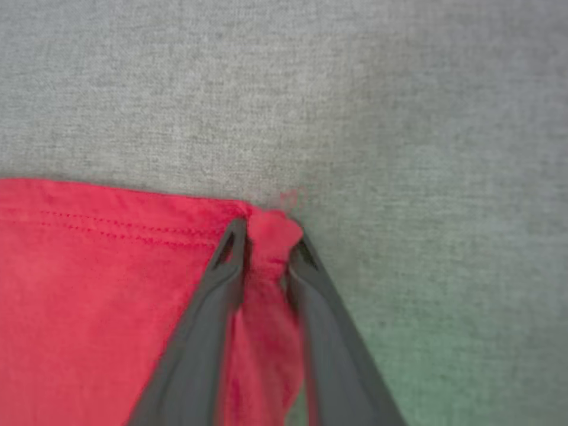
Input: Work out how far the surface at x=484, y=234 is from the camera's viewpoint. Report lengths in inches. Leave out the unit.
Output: 3.5
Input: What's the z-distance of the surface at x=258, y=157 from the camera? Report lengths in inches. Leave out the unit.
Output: 3.6
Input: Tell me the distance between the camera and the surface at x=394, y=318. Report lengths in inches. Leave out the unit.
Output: 3.6
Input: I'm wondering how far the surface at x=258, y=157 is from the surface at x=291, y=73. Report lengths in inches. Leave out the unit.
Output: 1.1
